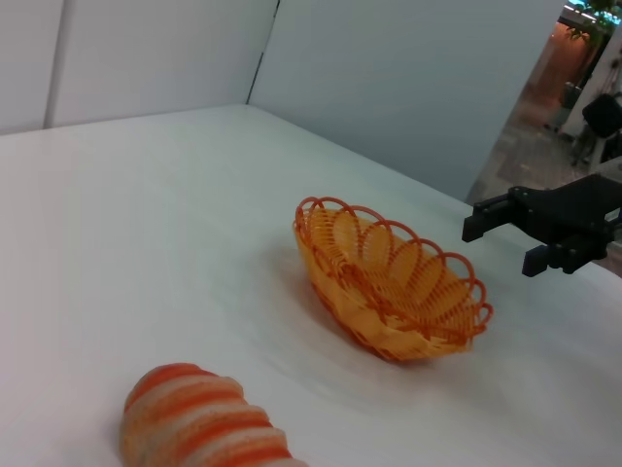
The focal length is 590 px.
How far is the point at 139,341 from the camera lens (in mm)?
328

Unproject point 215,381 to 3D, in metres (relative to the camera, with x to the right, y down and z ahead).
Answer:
(-0.039, 0.064, 0.261)

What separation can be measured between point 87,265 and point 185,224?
109 millimetres

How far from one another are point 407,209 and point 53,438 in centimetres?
52.9

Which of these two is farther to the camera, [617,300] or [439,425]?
[617,300]

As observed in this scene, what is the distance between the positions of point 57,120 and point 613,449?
20.69 inches

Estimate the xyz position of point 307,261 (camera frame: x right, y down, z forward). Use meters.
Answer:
(0.002, 0.017, 0.407)

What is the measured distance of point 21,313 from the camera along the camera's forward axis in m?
0.314

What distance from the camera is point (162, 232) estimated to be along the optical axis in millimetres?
448

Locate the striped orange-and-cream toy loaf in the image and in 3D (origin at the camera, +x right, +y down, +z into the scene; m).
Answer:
(199, 423), at (-0.041, 0.074, 0.235)

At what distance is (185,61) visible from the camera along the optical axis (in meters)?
0.694

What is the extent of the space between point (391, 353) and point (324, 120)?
55.3 cm

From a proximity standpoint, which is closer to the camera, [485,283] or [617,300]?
[485,283]

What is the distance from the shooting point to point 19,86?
49.4 cm

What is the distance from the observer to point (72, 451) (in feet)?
0.817

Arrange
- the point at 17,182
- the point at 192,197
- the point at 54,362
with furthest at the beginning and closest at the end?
the point at 192,197 → the point at 17,182 → the point at 54,362

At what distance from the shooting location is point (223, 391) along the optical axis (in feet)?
0.842

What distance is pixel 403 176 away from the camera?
84.7cm
